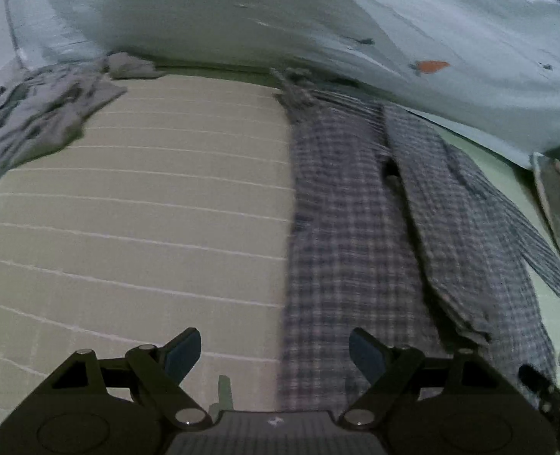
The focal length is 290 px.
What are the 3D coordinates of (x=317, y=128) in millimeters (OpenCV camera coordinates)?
(48, -126, 345)

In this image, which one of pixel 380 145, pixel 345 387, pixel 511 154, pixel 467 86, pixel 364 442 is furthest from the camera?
pixel 511 154

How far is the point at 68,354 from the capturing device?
16.4 centimetres

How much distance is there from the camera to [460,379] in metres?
0.065

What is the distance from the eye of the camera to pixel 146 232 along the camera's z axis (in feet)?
0.819

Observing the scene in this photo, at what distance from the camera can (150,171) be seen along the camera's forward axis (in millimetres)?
302

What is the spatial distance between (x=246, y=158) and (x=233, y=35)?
273 millimetres

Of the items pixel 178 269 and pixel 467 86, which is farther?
pixel 467 86

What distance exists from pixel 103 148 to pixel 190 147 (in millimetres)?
121

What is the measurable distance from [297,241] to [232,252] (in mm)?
59

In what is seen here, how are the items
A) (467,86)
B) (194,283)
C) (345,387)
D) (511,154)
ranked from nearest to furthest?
(345,387) → (194,283) → (467,86) → (511,154)

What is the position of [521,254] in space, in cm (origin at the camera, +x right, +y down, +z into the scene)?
(40.9, 3.0, 35.4)

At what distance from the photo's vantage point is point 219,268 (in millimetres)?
242

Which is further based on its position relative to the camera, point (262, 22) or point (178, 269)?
point (262, 22)

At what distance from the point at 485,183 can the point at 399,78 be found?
0.807ft

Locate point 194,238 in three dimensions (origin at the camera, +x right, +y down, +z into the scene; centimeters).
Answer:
(-7.9, 0.9, 25.6)

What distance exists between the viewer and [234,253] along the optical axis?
25.4 cm

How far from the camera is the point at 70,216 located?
24.3 cm

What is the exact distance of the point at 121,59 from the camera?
17.03 inches

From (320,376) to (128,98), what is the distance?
48.9 centimetres

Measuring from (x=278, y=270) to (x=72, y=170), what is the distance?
28.2 centimetres

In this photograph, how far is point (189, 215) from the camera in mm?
271
